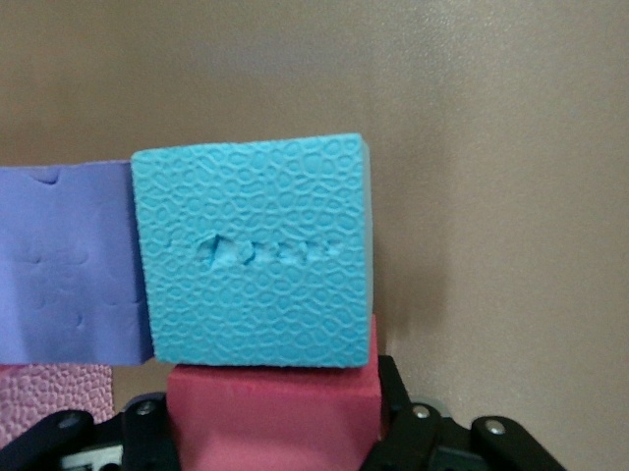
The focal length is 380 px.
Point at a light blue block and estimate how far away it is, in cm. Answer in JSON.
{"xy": [254, 261], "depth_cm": 9.6}
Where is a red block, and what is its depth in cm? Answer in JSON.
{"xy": [276, 413], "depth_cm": 10.4}
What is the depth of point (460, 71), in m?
0.136
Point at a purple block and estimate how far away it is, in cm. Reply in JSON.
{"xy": [63, 261], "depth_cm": 10.7}
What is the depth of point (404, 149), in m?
0.143
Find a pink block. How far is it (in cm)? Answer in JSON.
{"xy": [54, 388], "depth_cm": 14.7}
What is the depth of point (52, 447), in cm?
9.3
